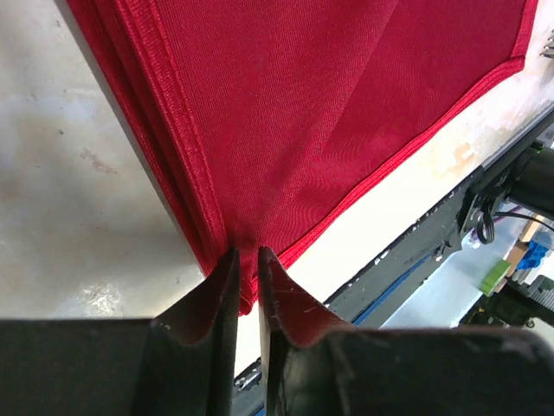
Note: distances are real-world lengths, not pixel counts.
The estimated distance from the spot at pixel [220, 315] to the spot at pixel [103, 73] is 60mm.
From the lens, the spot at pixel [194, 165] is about 109mm away.
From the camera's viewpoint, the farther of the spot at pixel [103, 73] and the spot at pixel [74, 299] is the spot at pixel [74, 299].
